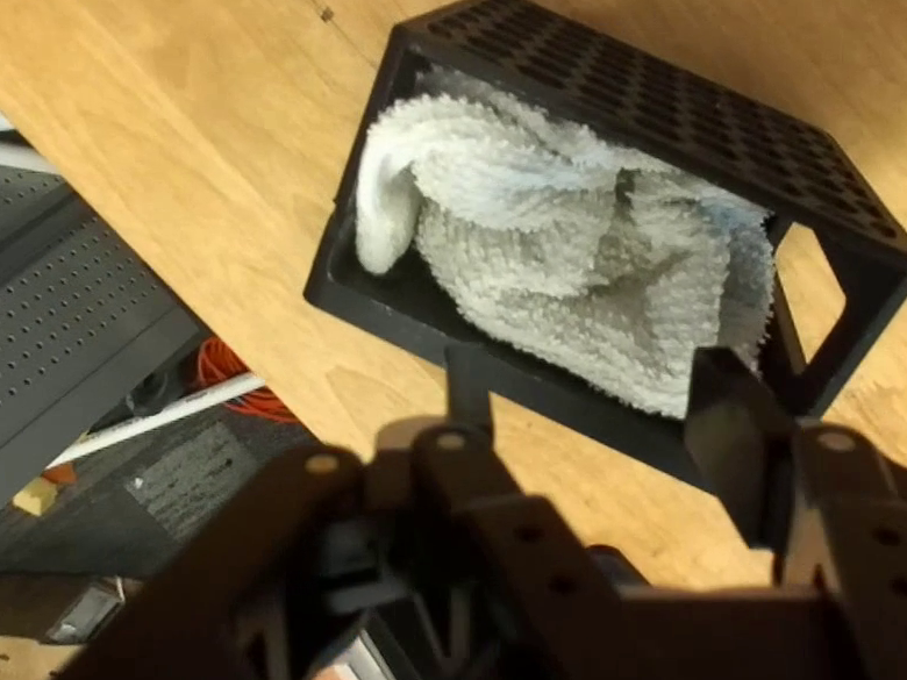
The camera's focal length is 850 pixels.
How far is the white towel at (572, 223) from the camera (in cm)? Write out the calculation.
Actual span ≈ 5.9 cm
Edges: (514, 345), (611, 144)
Span in the image = √((611 − 514)² + (345 − 144)²) = 223 px
Distance from the camera = focal length × actual span / span in the image = 850 × 5.9 / 223 = 22.5 cm
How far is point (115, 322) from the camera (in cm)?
116.5
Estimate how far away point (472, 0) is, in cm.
27.1
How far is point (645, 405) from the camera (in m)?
0.22
